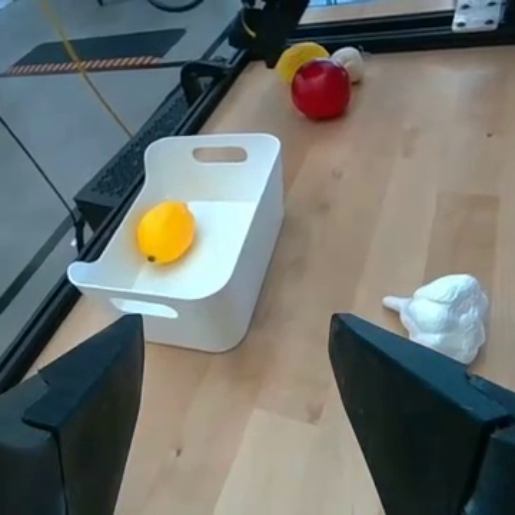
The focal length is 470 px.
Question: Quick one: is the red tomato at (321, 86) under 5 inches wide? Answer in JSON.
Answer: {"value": true}

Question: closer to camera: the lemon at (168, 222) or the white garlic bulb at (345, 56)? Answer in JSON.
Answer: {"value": "lemon"}

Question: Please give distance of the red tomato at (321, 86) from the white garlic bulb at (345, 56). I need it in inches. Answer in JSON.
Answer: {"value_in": 3.6}

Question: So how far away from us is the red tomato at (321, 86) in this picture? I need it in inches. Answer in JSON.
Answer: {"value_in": 20.9}

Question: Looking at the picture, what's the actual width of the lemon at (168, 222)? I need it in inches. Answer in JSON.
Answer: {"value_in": 2.3}

